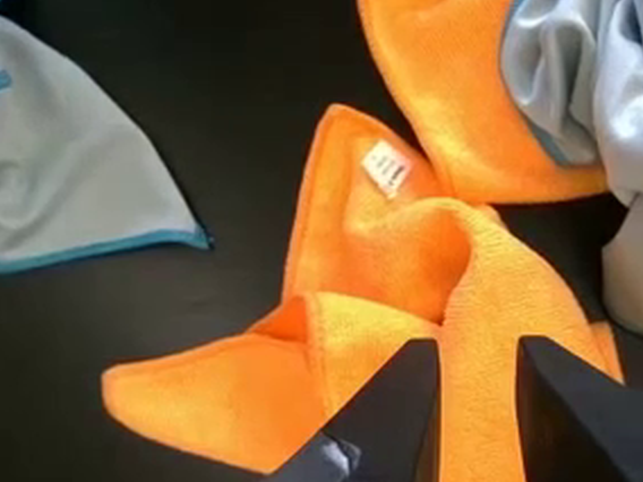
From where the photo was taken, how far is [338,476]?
65 millimetres

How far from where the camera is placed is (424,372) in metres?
0.091

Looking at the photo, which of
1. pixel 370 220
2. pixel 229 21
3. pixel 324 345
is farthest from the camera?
pixel 229 21

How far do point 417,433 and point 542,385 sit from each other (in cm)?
2.2

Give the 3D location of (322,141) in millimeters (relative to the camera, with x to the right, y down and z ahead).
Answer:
(2, -45, 340)

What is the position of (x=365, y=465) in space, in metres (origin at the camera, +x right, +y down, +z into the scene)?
(0.004, 0.020, 0.067)

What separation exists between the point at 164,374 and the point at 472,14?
212mm

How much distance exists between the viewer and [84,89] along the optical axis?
347 millimetres

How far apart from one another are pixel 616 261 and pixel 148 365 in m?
0.209

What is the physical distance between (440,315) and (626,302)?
84mm

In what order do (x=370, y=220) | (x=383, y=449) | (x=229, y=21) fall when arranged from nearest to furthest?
(x=383, y=449) < (x=370, y=220) < (x=229, y=21)

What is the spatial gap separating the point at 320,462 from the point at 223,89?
12.05 inches

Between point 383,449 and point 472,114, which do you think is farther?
point 472,114

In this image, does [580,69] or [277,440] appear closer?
[580,69]

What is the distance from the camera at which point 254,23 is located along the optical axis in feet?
1.176

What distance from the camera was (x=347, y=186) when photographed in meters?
0.337

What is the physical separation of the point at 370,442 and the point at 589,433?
2.2 centimetres

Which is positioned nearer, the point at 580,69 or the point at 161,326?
the point at 580,69

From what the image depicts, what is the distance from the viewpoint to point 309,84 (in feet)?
1.157

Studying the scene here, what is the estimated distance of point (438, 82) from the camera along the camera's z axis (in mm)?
337

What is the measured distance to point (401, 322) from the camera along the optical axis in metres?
0.290

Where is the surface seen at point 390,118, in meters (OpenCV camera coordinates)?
(0.033, -0.057, 0.346)

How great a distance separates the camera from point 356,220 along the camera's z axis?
1.053ft
